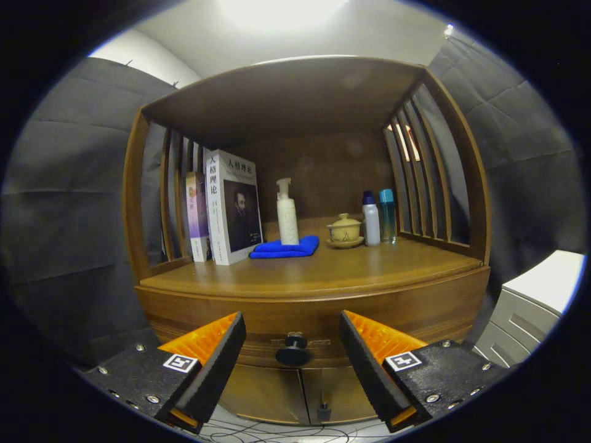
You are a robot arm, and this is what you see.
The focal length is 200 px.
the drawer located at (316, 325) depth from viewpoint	20.8 cm
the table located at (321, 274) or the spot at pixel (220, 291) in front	The spot at pixel (220, 291)
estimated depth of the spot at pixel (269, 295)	22.4 cm
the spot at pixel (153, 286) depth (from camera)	24.8 cm
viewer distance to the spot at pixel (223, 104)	34.0 cm
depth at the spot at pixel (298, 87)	31.2 cm
